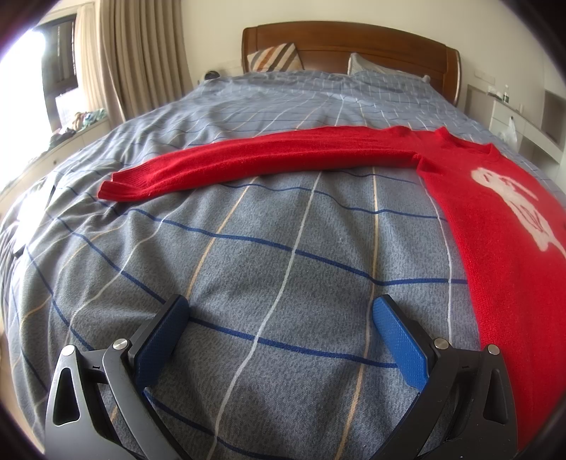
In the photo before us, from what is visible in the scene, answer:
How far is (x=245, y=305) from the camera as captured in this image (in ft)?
0.306

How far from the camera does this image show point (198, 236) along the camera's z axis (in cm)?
12.7

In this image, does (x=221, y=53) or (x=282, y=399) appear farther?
(x=221, y=53)

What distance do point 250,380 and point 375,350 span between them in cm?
5.0

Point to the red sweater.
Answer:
[502, 226]

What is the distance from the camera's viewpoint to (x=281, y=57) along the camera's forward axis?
4.161 feet

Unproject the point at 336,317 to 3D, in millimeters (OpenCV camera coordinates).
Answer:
(24, 34, 85)

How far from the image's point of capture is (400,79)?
100.3 cm

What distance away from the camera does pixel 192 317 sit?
9.0 centimetres

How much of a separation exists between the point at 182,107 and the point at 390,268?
29.86 inches

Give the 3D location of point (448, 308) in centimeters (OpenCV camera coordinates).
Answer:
(8.2, 3.6, 7.9)

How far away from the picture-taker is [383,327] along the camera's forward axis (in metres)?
0.079

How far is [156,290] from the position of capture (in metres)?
0.097

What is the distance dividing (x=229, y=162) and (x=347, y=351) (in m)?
0.159

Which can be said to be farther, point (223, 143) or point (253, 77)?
point (253, 77)

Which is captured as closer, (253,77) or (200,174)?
(200,174)

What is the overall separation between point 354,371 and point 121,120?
1.981 m

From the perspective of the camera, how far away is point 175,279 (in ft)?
0.340
